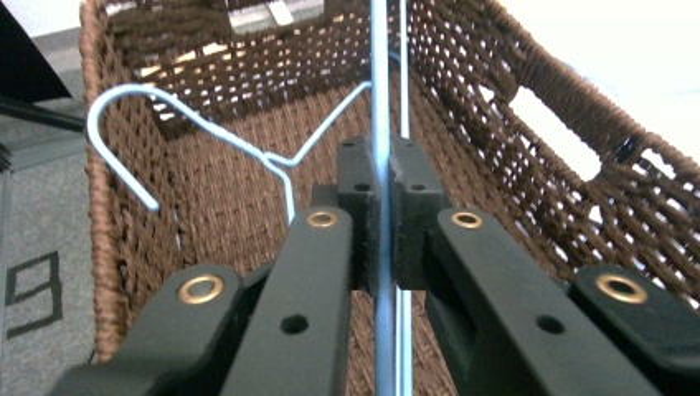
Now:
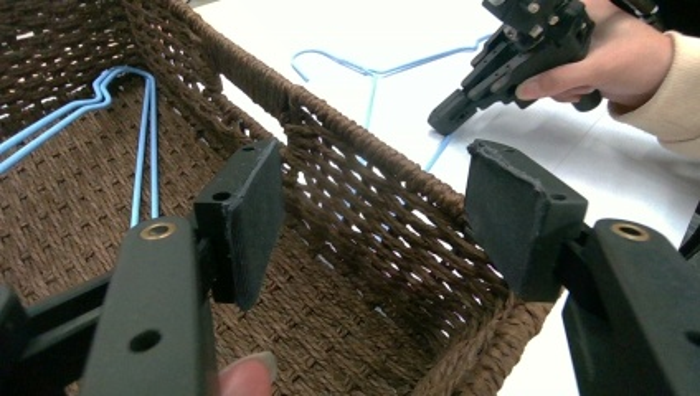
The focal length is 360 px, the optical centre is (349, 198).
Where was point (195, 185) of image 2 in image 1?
[449, 181]
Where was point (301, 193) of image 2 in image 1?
[588, 228]
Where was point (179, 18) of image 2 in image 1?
[501, 30]
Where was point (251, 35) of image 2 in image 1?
hidden
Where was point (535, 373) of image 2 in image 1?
out of view
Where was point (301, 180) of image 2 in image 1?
[594, 216]
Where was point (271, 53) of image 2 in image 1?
hidden
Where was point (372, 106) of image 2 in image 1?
hidden
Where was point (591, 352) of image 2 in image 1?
on the gripper
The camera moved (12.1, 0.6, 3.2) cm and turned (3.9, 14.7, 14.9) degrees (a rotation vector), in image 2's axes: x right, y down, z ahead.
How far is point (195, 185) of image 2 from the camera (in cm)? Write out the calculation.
Same point in image 1: (449, 181)
Lens distortion: small
Without the rotation = (449, 181) rotated by (-3.9, -14.7, -14.9) degrees = (351, 193)
Parallax in x = 351 - 195 = 156 px
Pixels from centre = 351 - 349 = 2 px
Depth = (focal length * move right - pixels from centre * move ahead) / parallax = (360 * 12.1 - 2 * 3.2) / 156 = (4356 - 6.4) / 156 = 4349.6 / 156 = 27.9 cm
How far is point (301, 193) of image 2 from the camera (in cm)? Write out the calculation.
Same point in image 1: (588, 228)
Lens distortion: small
Without the rotation = (588, 228) rotated by (-3.9, -14.7, -14.9) degrees = (476, 203)
Parallax in x = 476 - 301 = 175 px
Pixels from centre = 476 - 349 = 127 px
Depth = (focal length * move right - pixels from centre * move ahead) / parallax = (360 * 12.1 - 127 * 3.2) / 175 = (4356 - 406.4) / 175 = 3949.6 / 175 = 22.6 cm
